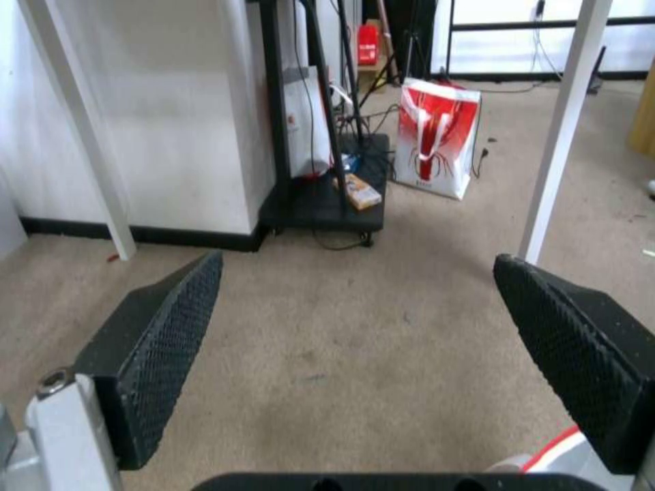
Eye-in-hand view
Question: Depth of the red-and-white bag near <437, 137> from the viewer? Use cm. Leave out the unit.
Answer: 118.8

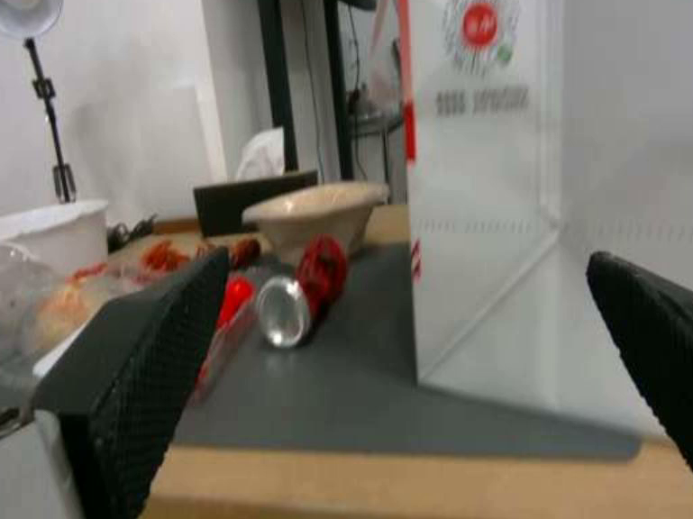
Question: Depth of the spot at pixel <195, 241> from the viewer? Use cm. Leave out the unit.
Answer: 86.3

